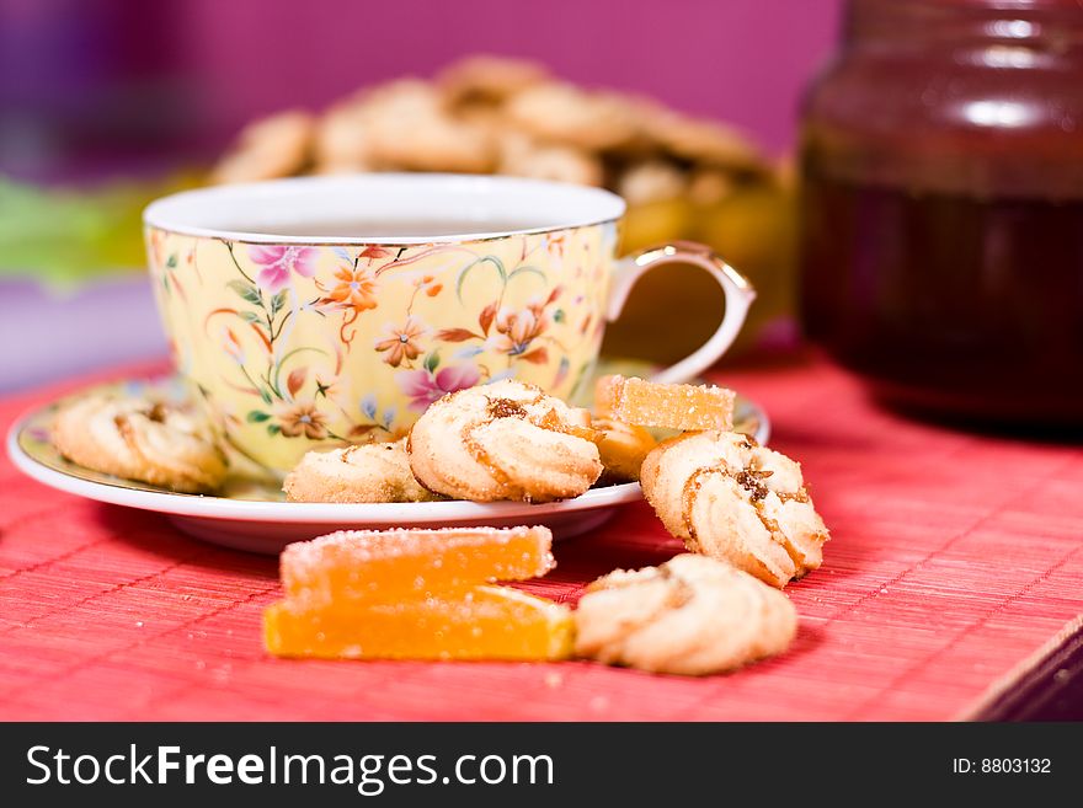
the white saucer seen at (291, 518) tip-to-tip length: 14.3 cm.
max dimension of the cookie seen at (683, 619): 3.8 cm.
the teacup seen at (390, 297) length: 11.7 cm.
lens-to-orange jelly candy seen at (423, 627) distance: 40.1 cm.
the white saucer seen at (291, 518) camera depth: 42.5 cm.
the orange jelly candy seen at (423, 627) estimated length: 5.4 cm.
